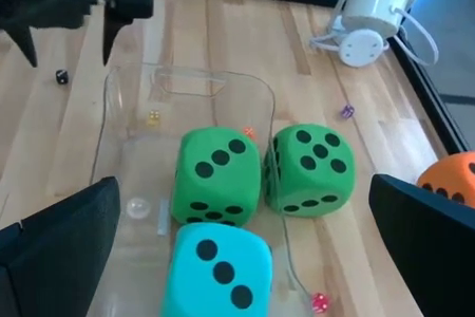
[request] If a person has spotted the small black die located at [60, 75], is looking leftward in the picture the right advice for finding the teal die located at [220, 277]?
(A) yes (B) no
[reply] (B)
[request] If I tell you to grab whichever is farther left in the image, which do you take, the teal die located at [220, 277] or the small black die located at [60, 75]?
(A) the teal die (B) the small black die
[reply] (B)
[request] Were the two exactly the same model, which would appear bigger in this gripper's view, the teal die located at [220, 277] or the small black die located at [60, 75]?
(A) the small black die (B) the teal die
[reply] (B)
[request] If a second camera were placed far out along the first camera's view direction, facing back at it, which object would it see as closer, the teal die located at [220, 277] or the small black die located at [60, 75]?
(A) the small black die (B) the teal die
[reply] (A)
